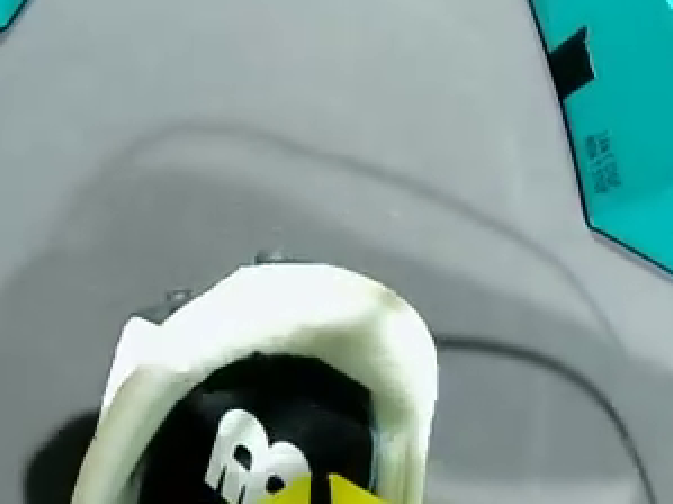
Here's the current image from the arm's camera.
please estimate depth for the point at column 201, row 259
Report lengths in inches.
The point at column 201, row 259 sits about 7.8 inches away.

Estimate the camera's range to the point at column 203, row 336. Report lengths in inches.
The point at column 203, row 336 sits about 3.7 inches away.

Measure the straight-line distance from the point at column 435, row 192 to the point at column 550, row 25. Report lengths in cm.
I'd say 27.9 centimeters.

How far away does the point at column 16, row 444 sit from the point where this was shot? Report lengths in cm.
It's roughly 13.9 centimeters from the lens.

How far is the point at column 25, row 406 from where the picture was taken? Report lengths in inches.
That's 5.8 inches.

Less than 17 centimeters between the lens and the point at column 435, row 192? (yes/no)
no

